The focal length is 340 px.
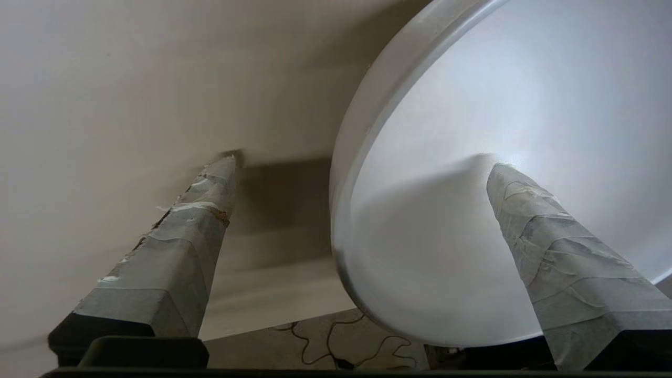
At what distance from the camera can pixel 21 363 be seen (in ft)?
0.627
